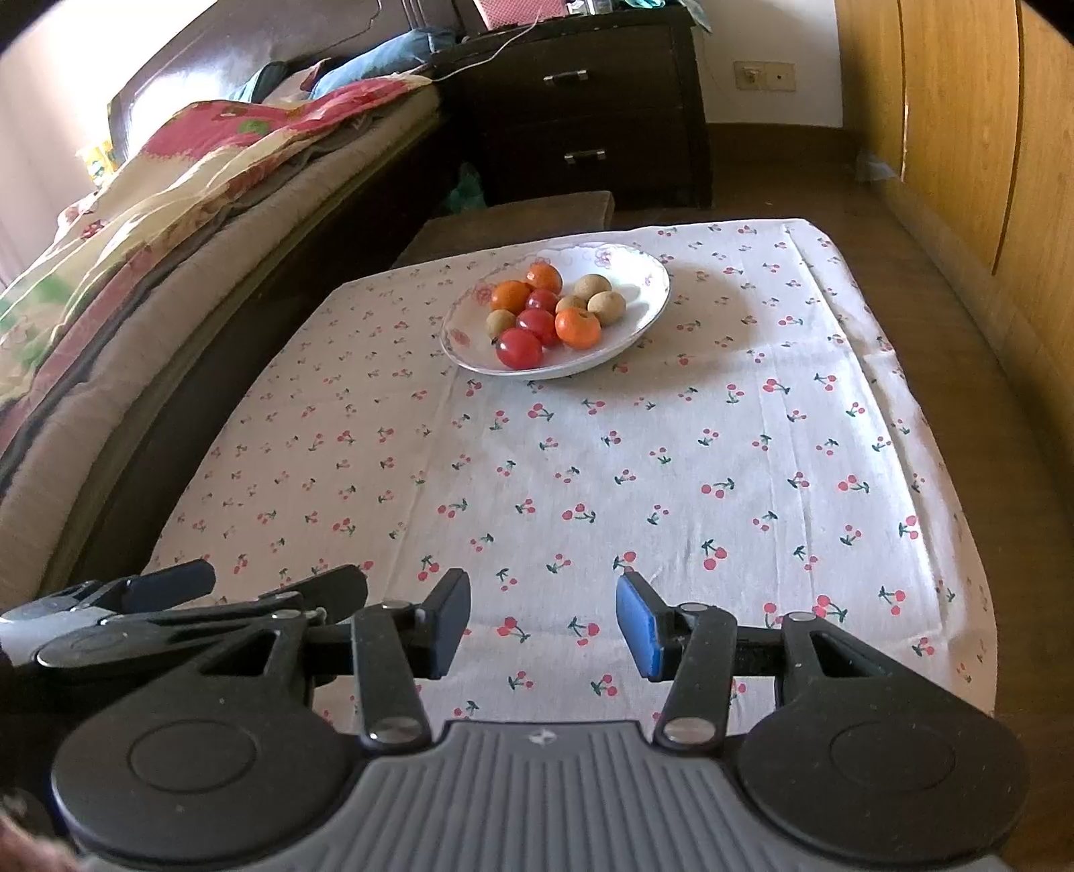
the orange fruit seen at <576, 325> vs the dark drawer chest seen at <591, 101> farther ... The dark drawer chest
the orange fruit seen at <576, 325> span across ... 33 mm
